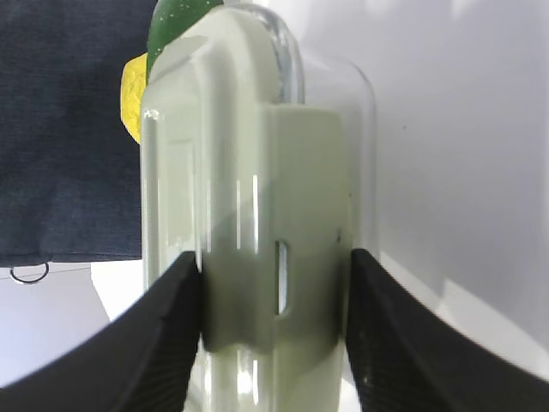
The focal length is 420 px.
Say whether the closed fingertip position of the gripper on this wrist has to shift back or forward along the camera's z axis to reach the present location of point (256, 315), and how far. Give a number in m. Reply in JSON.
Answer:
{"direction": "back", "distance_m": 0.025}

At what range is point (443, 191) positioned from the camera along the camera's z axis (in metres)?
0.121

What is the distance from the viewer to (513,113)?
0.102m

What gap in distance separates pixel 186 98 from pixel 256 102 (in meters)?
0.034

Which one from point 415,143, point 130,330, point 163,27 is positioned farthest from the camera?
point 163,27

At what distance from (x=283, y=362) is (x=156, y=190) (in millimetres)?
81

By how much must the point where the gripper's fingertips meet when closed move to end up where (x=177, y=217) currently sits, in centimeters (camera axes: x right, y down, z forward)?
(-3.1, -1.7, 1.4)

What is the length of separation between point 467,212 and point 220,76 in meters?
0.074

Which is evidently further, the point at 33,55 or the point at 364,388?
the point at 33,55

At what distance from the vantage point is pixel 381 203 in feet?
0.468

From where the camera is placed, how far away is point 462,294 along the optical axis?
0.117 metres

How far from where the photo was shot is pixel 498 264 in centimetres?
10.8

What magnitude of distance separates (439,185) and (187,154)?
0.074 metres

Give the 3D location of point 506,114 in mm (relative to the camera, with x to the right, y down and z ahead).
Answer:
(56, -19, 104)

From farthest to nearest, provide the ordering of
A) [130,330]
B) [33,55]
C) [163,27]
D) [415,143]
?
[33,55], [163,27], [415,143], [130,330]

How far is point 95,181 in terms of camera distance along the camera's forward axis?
333mm

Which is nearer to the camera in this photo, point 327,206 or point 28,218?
point 327,206

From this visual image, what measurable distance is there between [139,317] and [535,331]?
9.0 centimetres

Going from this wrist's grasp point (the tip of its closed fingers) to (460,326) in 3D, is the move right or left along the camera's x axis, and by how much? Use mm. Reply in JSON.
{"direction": "right", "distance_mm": 52}

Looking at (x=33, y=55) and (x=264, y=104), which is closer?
(x=264, y=104)

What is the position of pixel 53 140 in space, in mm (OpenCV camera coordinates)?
(-165, -37, 314)

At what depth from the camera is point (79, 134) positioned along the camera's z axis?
0.321m

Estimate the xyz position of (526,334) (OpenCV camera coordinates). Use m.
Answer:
(0.060, 0.035, 0.102)

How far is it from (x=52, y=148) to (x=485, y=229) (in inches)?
11.93

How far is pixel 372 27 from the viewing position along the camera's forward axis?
0.143m

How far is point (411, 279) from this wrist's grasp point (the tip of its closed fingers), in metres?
0.045

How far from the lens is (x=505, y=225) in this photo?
0.105m
